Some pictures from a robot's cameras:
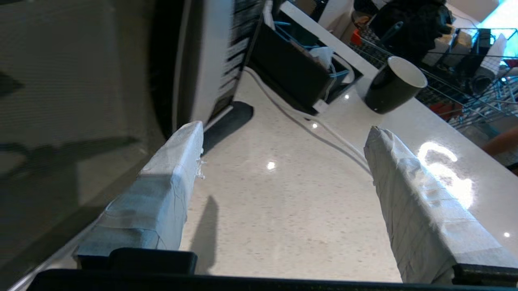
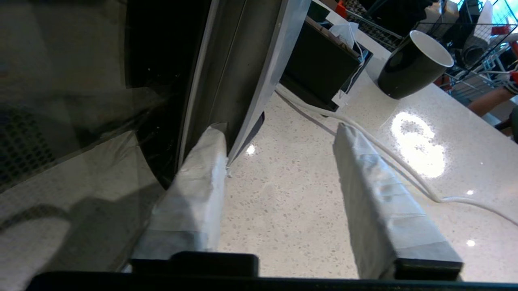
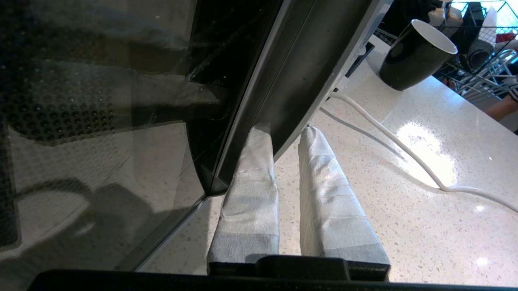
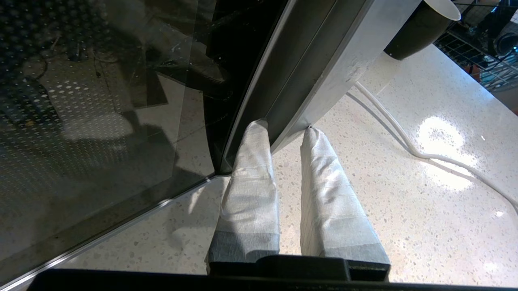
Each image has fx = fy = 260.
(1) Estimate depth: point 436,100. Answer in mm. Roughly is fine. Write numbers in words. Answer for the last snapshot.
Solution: four hundred ninety-one millimetres
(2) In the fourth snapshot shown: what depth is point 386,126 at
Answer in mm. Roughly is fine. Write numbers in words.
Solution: three hundred eighty-eight millimetres
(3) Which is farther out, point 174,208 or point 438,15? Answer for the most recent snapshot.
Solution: point 438,15
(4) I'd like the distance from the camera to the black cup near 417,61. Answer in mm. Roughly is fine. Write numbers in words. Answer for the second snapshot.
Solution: four hundred forty-one millimetres
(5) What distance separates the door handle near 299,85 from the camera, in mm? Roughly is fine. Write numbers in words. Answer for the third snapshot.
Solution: one hundred twenty-six millimetres
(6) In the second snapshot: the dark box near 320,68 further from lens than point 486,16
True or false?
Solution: false
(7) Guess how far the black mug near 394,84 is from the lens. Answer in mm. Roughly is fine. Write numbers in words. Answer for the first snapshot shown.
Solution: five hundred twenty-seven millimetres
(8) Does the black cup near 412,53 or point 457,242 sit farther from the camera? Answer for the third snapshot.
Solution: the black cup near 412,53
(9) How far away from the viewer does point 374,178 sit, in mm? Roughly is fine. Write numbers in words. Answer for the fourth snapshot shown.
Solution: three hundred twenty-two millimetres
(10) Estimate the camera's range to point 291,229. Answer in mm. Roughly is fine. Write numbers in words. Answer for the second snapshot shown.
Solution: two hundred sixty-nine millimetres
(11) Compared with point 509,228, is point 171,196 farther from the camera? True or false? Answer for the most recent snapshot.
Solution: false
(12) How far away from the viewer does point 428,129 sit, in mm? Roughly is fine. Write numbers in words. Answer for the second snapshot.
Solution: four hundred eighty-six millimetres
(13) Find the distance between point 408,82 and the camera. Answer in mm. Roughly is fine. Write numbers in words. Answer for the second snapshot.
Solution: four hundred sixty-eight millimetres
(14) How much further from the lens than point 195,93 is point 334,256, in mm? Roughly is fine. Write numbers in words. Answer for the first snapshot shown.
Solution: one hundred twenty-nine millimetres
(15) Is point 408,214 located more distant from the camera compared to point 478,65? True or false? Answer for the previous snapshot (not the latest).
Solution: false
